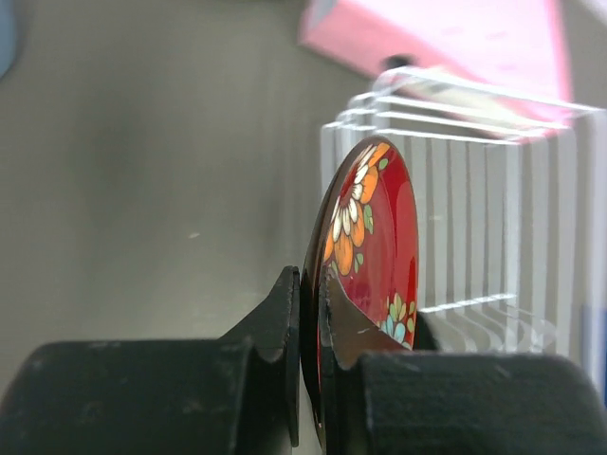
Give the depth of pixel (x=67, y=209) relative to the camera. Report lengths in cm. 26.5 cm from the camera.
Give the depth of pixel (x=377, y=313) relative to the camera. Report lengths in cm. 20.7 cm from the camera.
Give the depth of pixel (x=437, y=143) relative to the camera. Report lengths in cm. 42.9 cm from the camera.
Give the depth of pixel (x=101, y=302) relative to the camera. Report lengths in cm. 27.8 cm from the camera.
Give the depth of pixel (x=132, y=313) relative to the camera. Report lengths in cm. 28.8 cm from the camera.
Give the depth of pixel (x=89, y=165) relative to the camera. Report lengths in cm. 27.0 cm from the camera.
